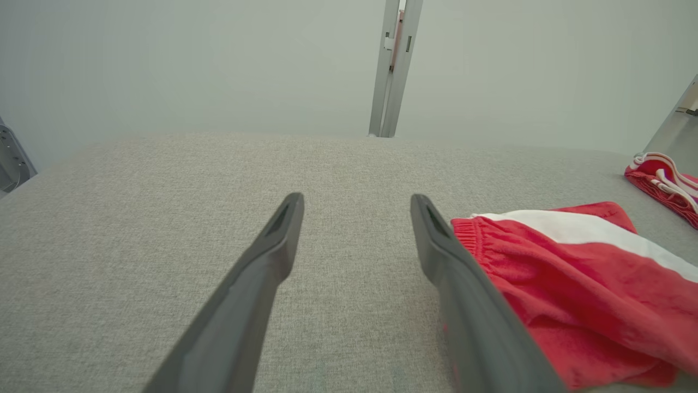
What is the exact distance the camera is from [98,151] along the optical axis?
1.151 ft

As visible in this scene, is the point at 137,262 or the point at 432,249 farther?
the point at 137,262

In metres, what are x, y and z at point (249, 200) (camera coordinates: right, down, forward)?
(-0.102, 0.014, 0.274)

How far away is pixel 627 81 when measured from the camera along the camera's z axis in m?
0.734

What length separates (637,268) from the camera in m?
0.163

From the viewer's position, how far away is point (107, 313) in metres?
0.173

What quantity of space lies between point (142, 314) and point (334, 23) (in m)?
0.645

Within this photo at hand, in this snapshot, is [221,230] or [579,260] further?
[221,230]

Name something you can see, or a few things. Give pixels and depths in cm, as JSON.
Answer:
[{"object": "shorts", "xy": [572, 284], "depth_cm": 14.5}]

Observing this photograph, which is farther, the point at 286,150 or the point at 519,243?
the point at 286,150

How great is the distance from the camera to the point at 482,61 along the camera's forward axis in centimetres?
67.7

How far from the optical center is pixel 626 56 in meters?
0.693

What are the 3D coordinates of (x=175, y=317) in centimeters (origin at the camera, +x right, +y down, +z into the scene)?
(-11.7, 8.8, 17.6)

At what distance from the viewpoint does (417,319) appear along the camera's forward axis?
0.190 meters

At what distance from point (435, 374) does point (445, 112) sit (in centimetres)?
70.5

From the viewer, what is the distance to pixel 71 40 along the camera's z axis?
570mm

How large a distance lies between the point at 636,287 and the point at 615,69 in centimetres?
88.4

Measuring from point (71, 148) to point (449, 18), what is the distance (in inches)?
41.72
